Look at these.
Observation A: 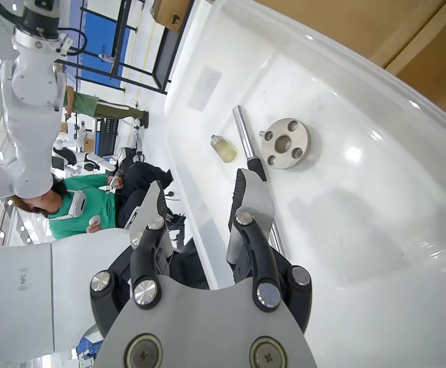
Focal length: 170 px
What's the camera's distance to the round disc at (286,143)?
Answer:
around 19.5 cm
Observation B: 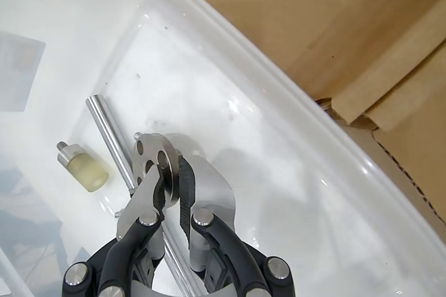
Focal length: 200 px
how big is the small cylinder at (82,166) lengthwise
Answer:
around 6.3 cm
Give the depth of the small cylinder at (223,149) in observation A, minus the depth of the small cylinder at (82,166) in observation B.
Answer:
8.3 cm
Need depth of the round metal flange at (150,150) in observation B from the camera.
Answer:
around 12.7 cm
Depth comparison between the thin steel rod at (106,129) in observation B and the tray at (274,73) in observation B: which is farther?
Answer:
the thin steel rod
